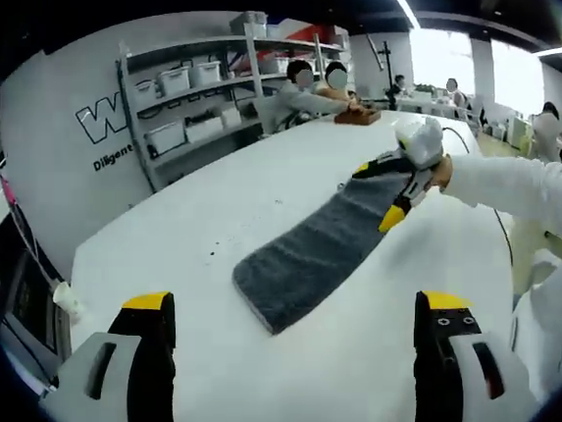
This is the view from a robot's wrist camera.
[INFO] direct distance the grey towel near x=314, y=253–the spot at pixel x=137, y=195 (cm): 248.6
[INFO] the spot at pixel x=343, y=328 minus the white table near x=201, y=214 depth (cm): -33.8
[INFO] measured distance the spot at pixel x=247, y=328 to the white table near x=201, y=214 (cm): 39.6
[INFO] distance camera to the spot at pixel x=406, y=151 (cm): 28.5
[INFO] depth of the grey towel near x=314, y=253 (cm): 37.2
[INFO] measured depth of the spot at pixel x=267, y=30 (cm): 206.4
